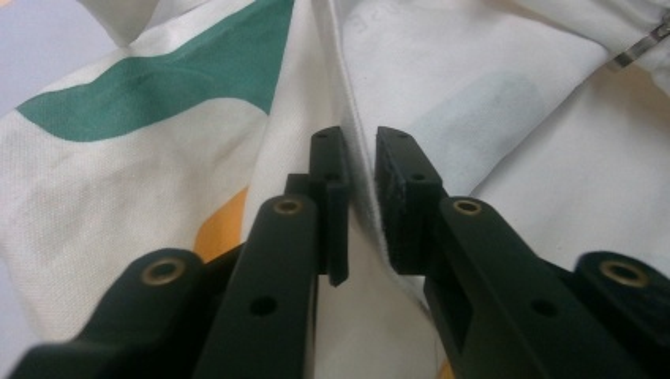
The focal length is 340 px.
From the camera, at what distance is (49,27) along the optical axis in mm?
210

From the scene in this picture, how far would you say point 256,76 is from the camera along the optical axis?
19.2 centimetres

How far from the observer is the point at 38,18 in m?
0.213

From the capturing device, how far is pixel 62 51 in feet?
0.668

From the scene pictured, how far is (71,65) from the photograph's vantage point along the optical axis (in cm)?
20.0
